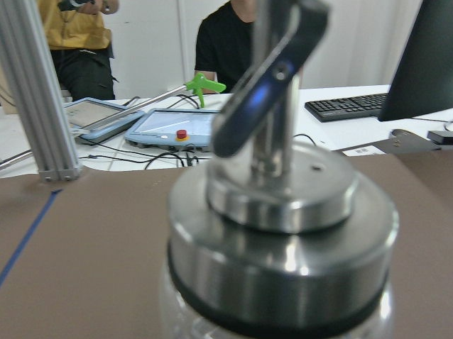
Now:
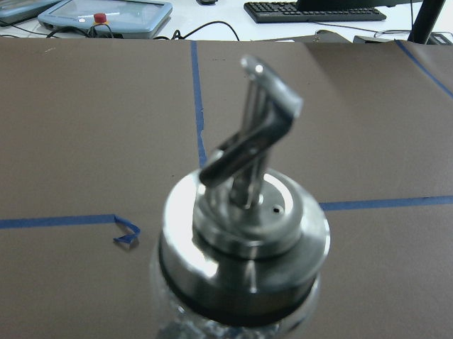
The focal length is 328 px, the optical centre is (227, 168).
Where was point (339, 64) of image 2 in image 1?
[441, 177]
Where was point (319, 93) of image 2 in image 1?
[437, 218]
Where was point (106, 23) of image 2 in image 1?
[186, 138]
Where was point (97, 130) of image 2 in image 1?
hidden
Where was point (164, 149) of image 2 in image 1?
hidden
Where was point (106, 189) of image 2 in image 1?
out of view
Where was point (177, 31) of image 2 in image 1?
hidden
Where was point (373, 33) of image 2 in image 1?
[443, 123]
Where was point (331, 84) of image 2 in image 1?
[443, 205]
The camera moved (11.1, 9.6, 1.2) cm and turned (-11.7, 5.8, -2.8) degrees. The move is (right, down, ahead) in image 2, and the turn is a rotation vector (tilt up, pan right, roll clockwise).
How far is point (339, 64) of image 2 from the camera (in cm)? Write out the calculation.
Same point in image 1: (441, 177)
Lens distortion: small
Corrected for the turn = (441, 177) rotated by (11.7, -5.8, 2.8) degrees = (400, 120)
Shift in x = 400 - 339 = 61 px
Pixels from centre = 400 - 227 = 173 px
Depth = (focal length · move right - pixels from centre · move ahead) / shift = (328 · 11.1 - 173 · 1.2) / 61 = (3640.8 - 207.6) / 61 = 3433.2 / 61 = 56.3 cm
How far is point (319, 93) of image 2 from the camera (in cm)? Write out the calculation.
Same point in image 1: (437, 218)
Lens distortion: small
Corrected for the turn = (437, 218) rotated by (11.7, -5.8, 2.8) degrees = (390, 158)
Shift in x = 390 - 319 = 71 px
Pixels from centre = 390 - 227 = 163 px
Depth = (focal length · move right - pixels from centre · move ahead) / shift = (328 · 11.1 - 163 · 1.2) / 71 = (3640.8 - 195.6) / 71 = 3445.2 / 71 = 48.5 cm
